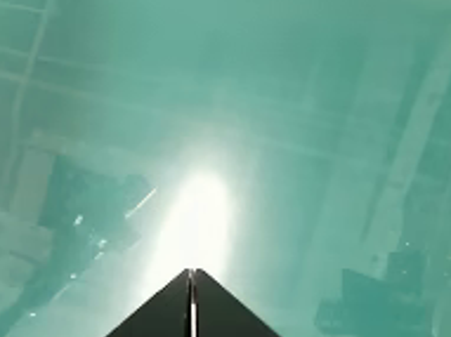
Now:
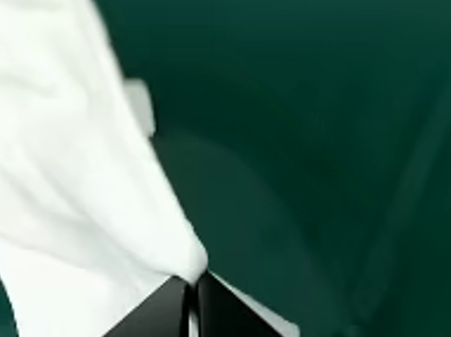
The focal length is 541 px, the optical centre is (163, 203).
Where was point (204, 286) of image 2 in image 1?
on the gripper
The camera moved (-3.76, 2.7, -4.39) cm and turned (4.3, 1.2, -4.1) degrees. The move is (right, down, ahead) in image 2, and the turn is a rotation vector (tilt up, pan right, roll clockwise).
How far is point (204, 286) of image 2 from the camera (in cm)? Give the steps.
Same point in image 1: it moves with the camera, so can't triangulate
Depth ~ 15.2 cm
